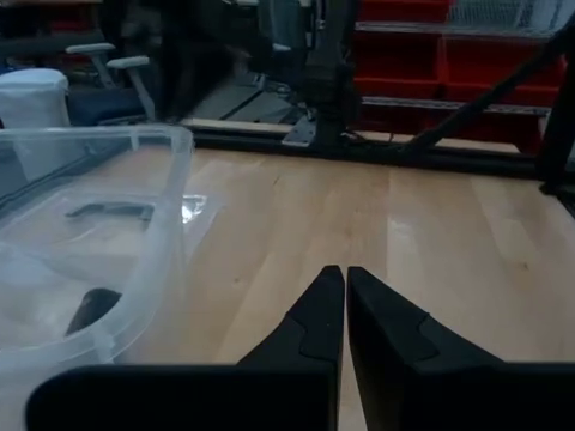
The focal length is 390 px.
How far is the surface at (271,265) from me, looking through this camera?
Approximately 41.2 cm.

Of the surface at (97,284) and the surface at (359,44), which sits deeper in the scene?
The surface at (359,44) is deeper.

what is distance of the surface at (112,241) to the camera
Estimated at 44.9 cm.

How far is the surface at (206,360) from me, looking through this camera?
Close to 30.2 cm.

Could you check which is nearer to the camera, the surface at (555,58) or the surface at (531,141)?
The surface at (555,58).

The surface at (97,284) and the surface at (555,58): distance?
roughly 64.7 cm

